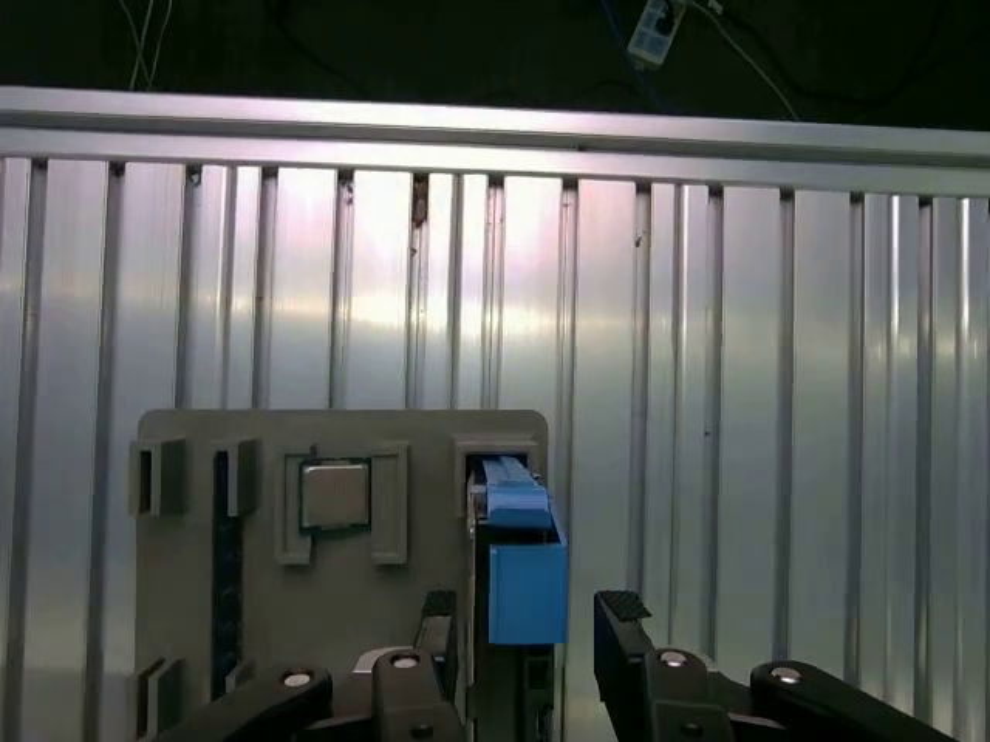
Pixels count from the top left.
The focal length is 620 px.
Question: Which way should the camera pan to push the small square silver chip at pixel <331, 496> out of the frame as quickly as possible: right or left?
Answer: Right

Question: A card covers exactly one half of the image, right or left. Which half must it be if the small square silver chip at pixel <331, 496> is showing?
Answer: Right

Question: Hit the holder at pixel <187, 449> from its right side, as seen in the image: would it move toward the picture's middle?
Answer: No

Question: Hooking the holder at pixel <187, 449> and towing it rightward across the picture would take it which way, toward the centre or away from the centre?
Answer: Toward the centre

